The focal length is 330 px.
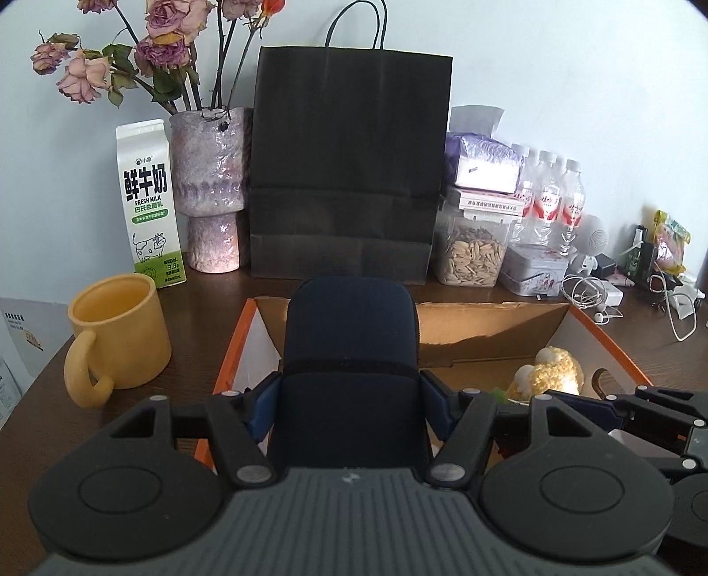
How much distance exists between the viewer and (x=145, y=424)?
78 mm

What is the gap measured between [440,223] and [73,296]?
830 millimetres

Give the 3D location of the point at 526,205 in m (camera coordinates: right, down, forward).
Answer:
(0.298, -0.155, 0.496)

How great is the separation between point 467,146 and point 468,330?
232mm

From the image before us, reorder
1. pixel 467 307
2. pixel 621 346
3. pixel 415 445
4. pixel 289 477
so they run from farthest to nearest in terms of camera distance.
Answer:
1. pixel 621 346
2. pixel 467 307
3. pixel 415 445
4. pixel 289 477

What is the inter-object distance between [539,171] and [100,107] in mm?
827

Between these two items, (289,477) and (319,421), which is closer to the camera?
(289,477)

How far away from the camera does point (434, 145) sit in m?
0.388

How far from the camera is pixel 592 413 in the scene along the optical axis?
14.2 cm

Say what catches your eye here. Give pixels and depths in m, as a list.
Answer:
- milk carton [148, 204]: 0.362 m
- mug [120, 330]: 0.227 m
- paper bag [350, 169]: 0.412 m
- worktop [199, 319]: 0.367 m
- vase [210, 191]: 0.402 m

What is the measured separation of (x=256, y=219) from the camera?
437 millimetres

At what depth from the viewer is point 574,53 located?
1.289ft

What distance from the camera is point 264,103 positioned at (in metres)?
0.366

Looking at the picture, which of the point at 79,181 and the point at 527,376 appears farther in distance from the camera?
the point at 79,181

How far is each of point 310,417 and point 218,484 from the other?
0.076 metres

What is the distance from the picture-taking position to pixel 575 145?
19.09 inches

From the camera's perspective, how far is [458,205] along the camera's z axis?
0.389 meters

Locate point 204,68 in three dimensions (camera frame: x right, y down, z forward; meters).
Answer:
(-0.231, -0.354, 0.389)
